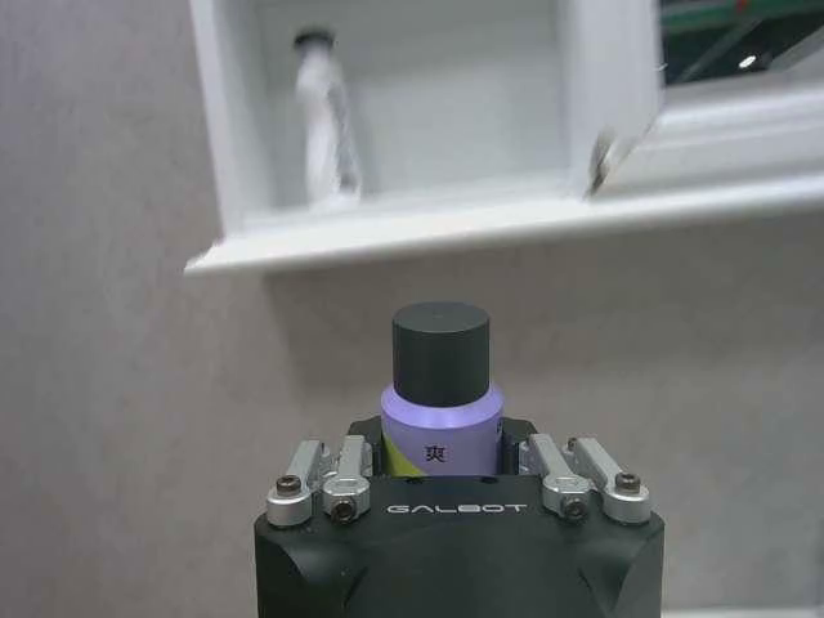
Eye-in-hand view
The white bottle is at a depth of 15.1 inches.
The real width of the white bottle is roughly 1.4 inches.
